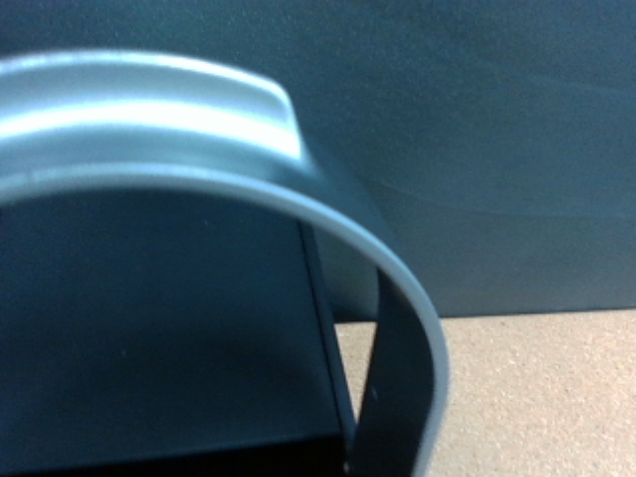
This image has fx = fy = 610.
Could you estimate how far pixel (x=140, y=177) is from the camera? Use cm. Roughly 8.3 cm.
Could you estimate how far pixel (x=48, y=450) is from the camera? Use cm. Roughly 17.0 cm.
Could you estimate how far pixel (x=106, y=136) is from the camera? Use cm. Roughly 8.5 cm.
Could you estimate how far pixel (x=24, y=130) is from the camera? Use cm. Roughly 8.4 cm.
